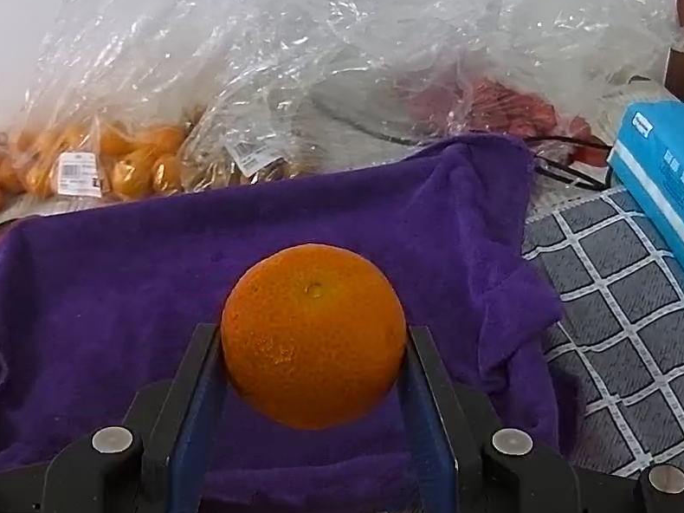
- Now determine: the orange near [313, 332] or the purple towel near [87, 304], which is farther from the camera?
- Between the purple towel near [87, 304] and the orange near [313, 332], the one that lies farther from the camera is the purple towel.
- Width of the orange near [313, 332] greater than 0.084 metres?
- No
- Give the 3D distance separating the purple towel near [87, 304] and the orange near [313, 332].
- Between the purple towel near [87, 304] and the orange near [313, 332], the distance is 0.285 metres.
